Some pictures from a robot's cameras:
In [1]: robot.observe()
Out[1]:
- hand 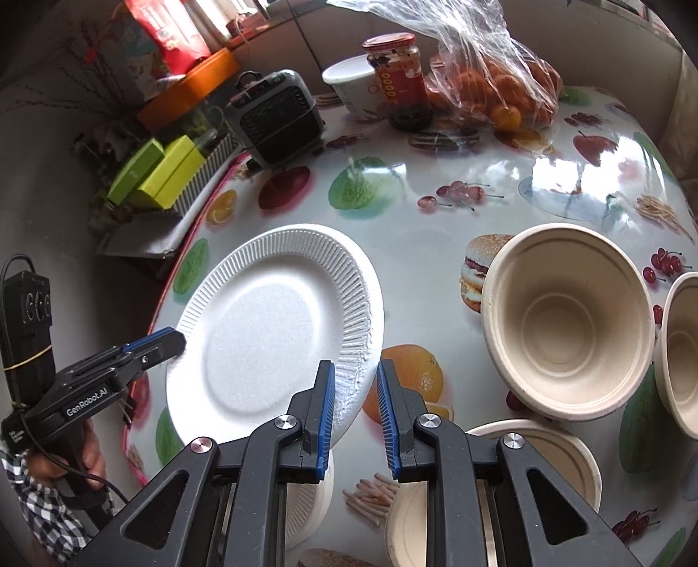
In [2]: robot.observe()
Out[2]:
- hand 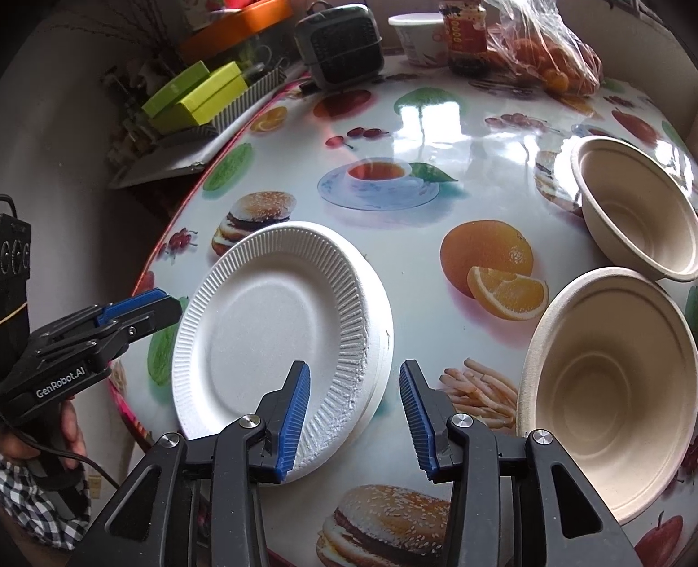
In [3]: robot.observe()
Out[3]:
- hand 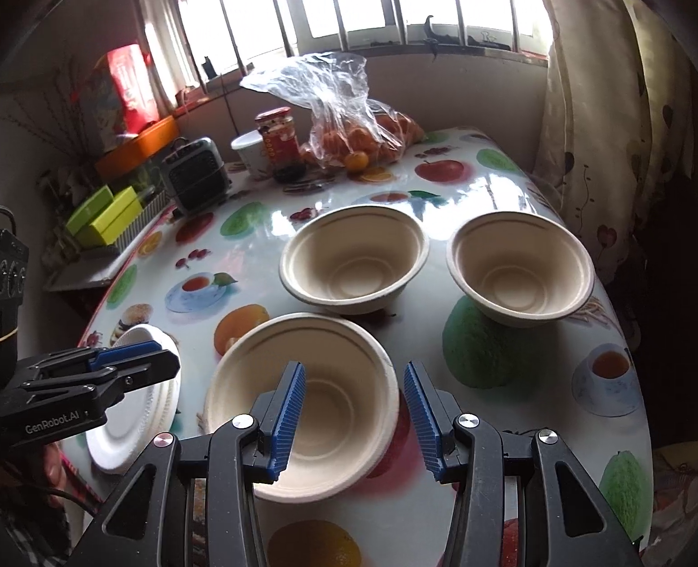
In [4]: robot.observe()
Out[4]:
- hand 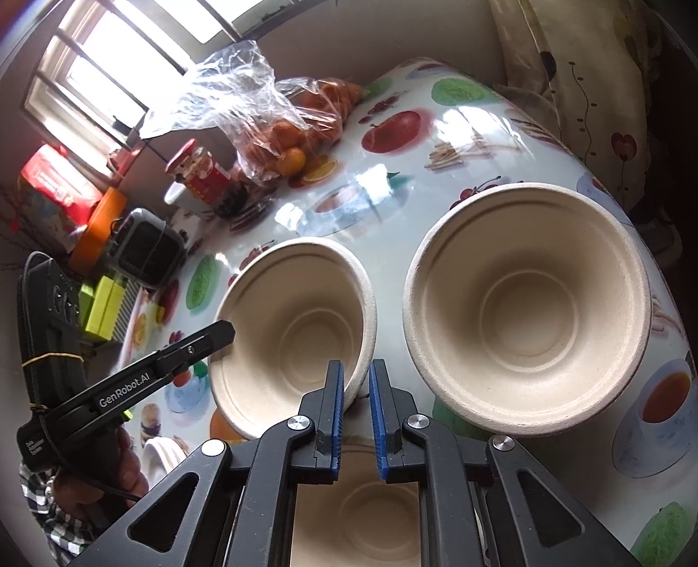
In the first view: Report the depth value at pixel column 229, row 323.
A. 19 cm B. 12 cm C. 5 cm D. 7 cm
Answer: A.
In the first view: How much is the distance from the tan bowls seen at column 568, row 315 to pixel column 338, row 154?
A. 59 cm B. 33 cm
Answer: B.
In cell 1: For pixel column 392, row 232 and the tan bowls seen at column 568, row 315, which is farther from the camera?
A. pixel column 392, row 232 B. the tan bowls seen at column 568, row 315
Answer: A.
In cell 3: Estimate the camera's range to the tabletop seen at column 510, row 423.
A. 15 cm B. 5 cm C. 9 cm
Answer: A.
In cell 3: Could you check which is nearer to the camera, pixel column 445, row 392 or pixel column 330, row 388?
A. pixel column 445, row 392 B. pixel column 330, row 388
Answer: A.
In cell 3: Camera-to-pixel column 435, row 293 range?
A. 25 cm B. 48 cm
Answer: A.
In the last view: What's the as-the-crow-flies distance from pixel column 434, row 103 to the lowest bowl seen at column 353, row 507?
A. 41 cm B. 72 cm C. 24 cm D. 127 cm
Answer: A.
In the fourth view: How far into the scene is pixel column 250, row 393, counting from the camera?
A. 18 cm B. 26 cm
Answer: A.
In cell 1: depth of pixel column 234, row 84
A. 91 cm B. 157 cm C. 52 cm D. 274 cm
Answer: C.
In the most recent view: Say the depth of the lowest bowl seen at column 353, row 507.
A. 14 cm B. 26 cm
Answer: A.
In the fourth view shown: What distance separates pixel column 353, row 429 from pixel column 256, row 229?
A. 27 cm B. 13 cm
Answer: A.
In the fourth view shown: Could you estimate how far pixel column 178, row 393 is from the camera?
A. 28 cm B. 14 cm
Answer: A.
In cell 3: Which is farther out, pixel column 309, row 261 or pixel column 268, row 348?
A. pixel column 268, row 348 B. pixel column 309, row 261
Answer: B.
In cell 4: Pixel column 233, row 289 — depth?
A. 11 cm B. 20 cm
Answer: B.
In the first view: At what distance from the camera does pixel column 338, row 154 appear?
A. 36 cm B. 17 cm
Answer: A.
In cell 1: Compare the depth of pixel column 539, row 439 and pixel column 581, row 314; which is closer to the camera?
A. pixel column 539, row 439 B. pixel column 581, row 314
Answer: A.
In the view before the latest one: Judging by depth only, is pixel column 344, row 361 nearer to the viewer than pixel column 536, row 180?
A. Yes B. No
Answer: A.
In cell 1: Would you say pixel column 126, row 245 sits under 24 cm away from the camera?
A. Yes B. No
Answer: B.
